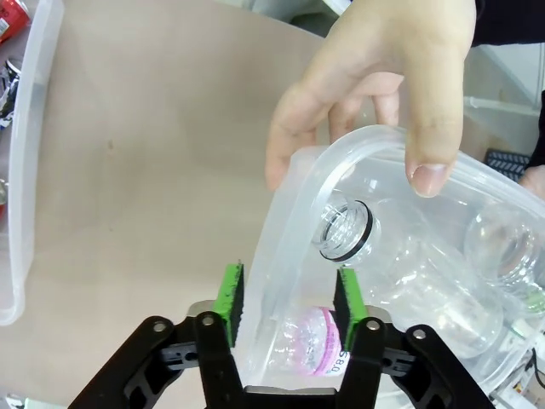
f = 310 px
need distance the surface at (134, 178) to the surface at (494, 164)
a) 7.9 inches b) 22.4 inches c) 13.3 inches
b
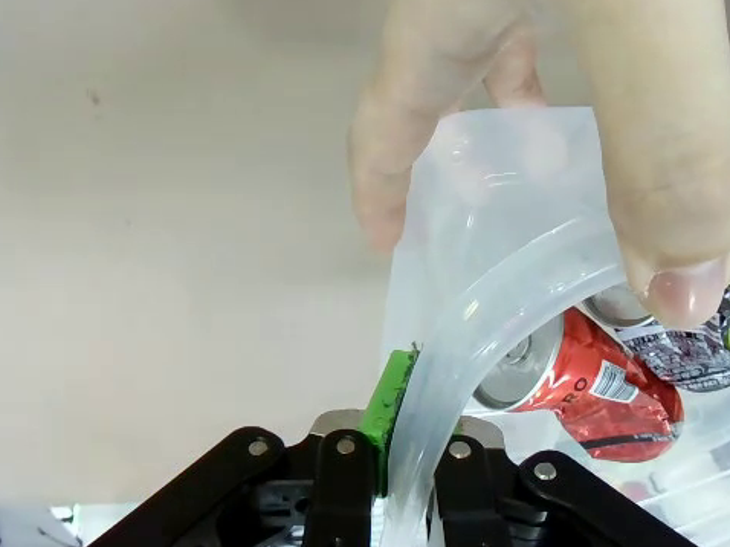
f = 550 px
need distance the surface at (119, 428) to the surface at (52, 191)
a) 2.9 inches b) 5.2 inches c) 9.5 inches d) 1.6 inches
c
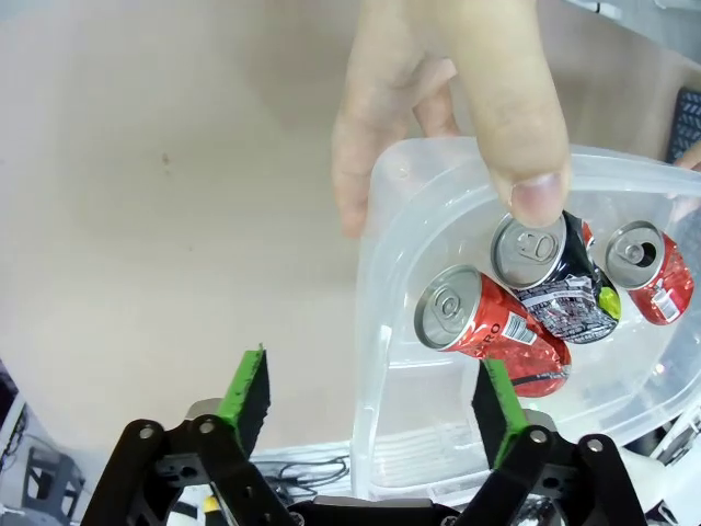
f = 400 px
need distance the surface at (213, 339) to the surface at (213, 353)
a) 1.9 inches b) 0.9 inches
b
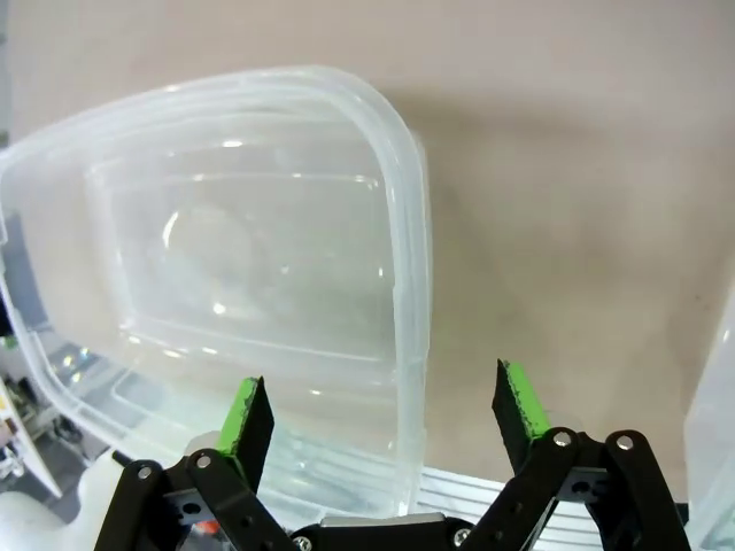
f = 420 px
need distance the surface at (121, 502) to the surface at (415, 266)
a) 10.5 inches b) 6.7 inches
b
